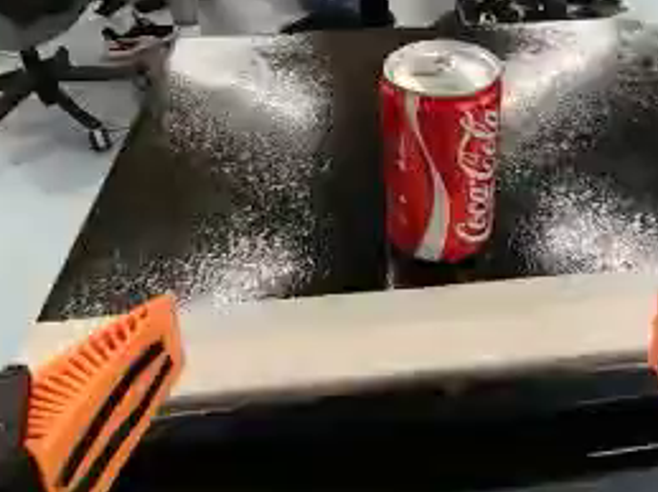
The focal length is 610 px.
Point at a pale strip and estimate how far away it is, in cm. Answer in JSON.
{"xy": [471, 330], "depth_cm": 27.5}
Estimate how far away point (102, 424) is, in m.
0.14
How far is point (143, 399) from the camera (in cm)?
16.1
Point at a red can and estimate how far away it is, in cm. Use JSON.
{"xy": [440, 155], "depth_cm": 27.5}
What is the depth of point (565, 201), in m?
0.36
